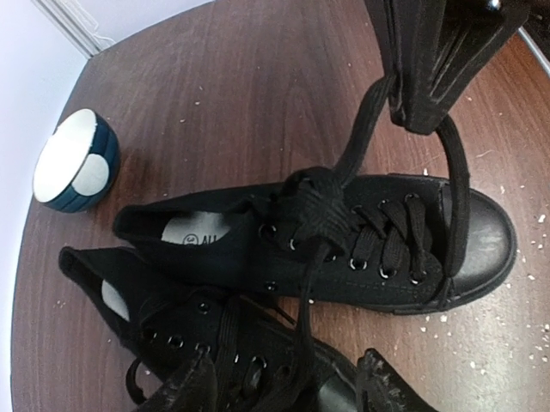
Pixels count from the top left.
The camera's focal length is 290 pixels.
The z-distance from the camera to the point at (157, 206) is 0.173 meters.
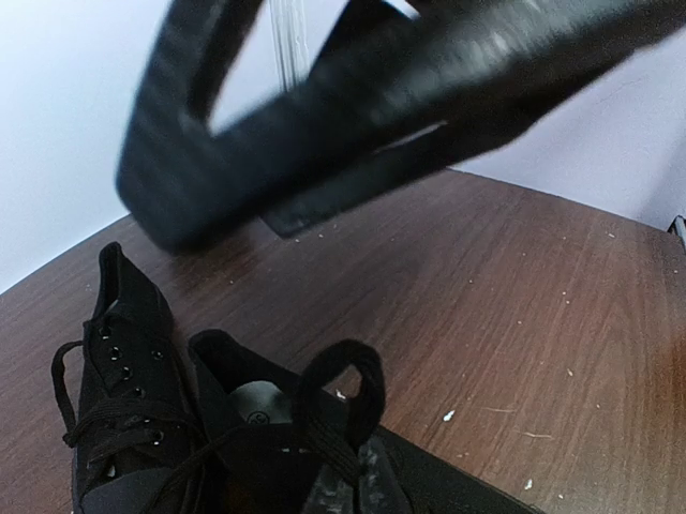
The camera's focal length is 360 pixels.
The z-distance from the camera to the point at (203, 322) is 0.280 meters.
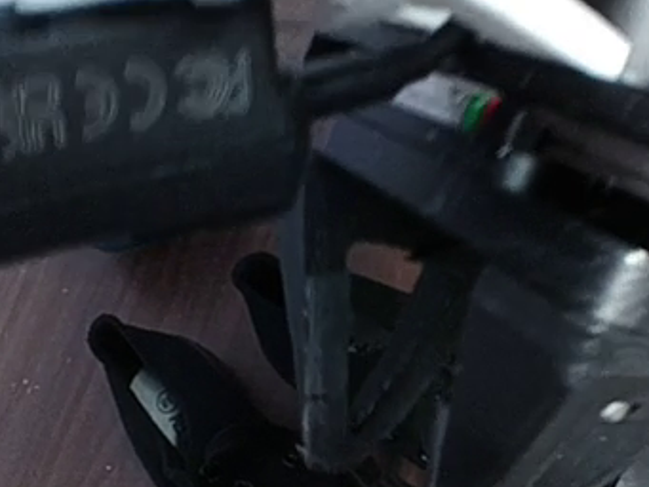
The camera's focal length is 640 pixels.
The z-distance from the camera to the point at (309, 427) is 0.138 meters.
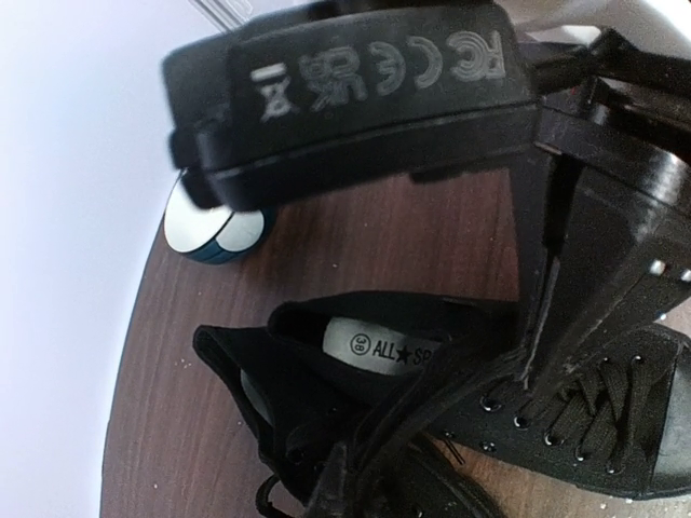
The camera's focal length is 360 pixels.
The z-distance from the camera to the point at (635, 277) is 0.061 meters.
